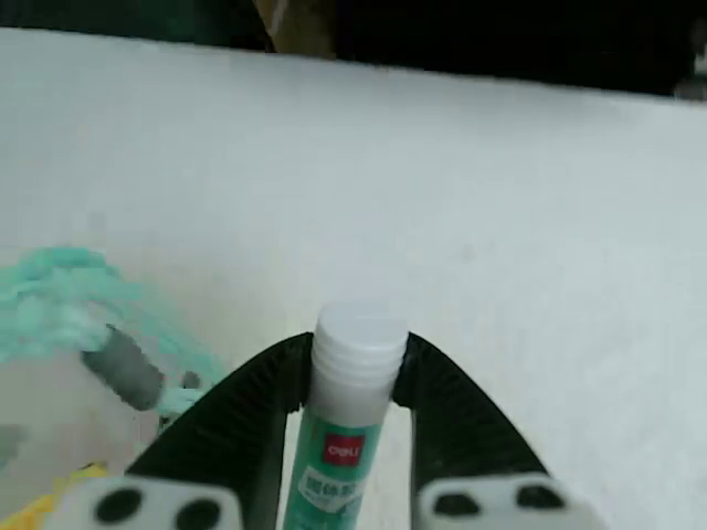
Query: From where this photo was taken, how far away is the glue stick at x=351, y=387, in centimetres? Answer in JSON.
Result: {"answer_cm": 12.3}
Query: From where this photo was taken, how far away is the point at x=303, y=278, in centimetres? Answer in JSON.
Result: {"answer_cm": 37.6}
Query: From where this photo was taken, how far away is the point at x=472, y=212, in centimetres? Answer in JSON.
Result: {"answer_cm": 38.2}
